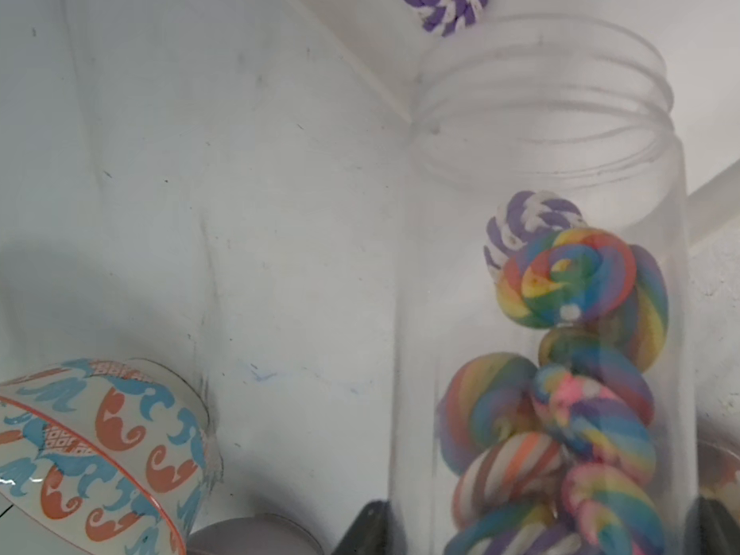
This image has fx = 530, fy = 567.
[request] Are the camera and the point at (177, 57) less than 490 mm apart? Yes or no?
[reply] yes
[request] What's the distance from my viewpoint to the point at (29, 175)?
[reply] It's 28 cm away.
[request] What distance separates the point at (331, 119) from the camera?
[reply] Close to 18 cm.
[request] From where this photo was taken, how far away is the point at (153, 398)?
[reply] 30 cm.
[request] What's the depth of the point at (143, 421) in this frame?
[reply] I'd estimate 30 cm.
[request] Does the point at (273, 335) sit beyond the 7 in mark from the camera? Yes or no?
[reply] yes
